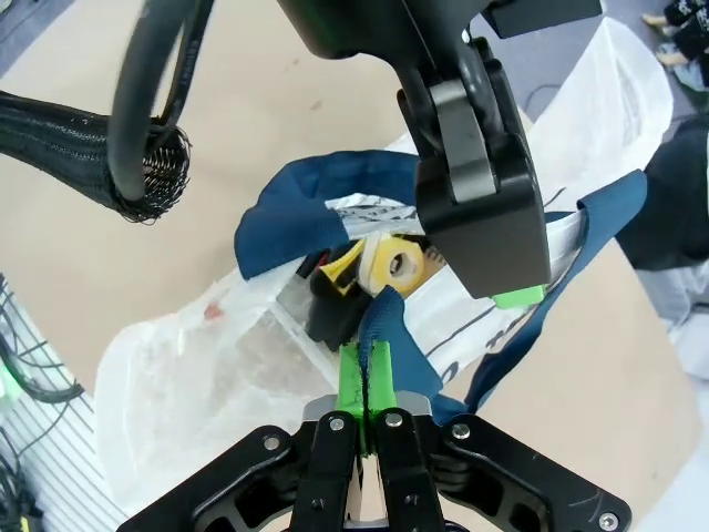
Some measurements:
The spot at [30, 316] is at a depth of 14 inches.
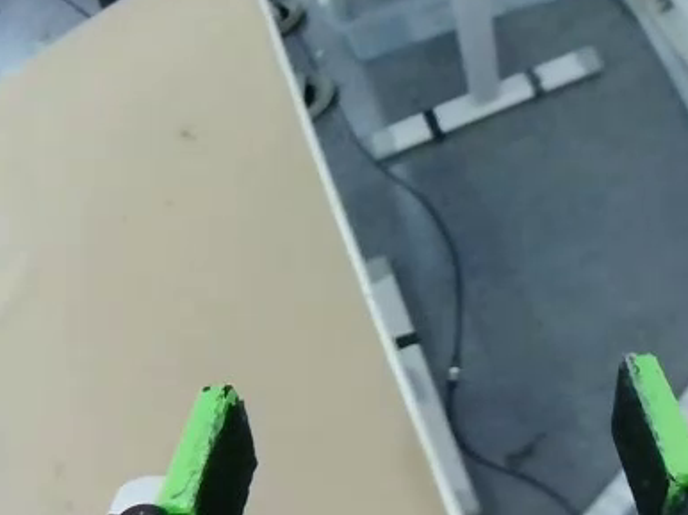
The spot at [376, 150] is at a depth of 53 inches.
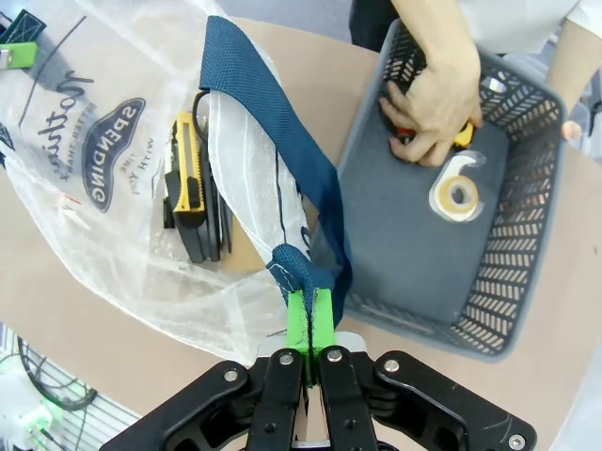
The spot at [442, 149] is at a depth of 15 inches.
